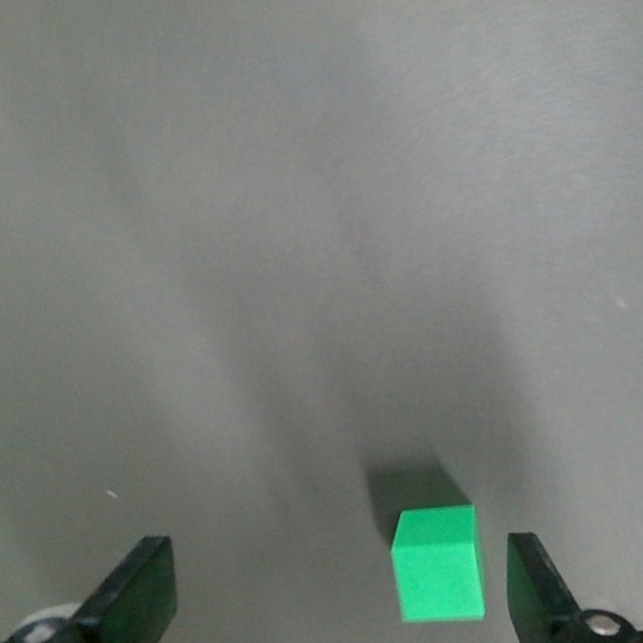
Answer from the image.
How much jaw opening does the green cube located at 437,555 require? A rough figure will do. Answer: 0.04 meters
